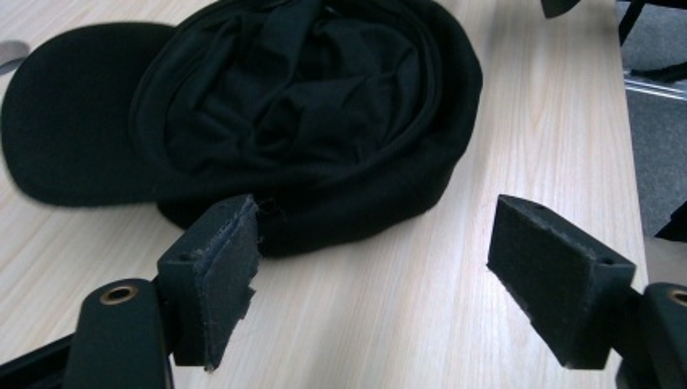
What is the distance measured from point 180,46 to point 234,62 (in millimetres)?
40

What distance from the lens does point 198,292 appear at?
67mm

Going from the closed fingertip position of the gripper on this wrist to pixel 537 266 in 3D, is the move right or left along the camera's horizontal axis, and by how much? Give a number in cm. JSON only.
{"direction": "right", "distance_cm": 3.5}

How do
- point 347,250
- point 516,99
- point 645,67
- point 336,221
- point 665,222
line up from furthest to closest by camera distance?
point 645,67 → point 665,222 → point 516,99 → point 347,250 → point 336,221

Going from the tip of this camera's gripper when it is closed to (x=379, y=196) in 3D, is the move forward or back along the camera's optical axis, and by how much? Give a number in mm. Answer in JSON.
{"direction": "forward", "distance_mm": 70}

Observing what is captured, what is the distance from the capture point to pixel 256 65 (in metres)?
0.249

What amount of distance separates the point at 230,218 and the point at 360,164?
0.363ft

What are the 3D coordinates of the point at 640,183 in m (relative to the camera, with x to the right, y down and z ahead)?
(0.821, -0.030, 0.964)

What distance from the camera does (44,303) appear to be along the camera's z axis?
0.201 m

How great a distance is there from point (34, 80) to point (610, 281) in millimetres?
284

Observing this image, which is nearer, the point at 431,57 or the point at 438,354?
the point at 438,354

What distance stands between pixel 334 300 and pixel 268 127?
107mm

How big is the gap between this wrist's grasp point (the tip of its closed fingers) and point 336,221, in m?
0.073

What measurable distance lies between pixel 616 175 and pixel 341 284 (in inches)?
7.92

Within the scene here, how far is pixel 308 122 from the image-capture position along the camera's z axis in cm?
19.4

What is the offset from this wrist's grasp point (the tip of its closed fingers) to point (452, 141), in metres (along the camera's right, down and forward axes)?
(0.049, -0.036, 0.075)

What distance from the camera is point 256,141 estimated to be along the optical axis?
205 millimetres

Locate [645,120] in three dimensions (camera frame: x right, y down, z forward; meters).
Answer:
(0.924, -0.227, 1.067)

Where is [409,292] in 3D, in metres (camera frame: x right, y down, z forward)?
(0.038, 0.056, 0.202)

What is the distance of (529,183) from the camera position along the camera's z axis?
0.236m

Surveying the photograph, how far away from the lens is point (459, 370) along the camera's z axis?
18.2 cm

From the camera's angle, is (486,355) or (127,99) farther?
(127,99)

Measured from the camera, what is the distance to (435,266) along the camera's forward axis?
0.686 feet

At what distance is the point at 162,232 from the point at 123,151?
54 millimetres

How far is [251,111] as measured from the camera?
23.0 cm

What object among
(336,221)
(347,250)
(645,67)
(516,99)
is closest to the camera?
(336,221)

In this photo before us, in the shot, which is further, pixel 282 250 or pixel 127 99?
pixel 127 99
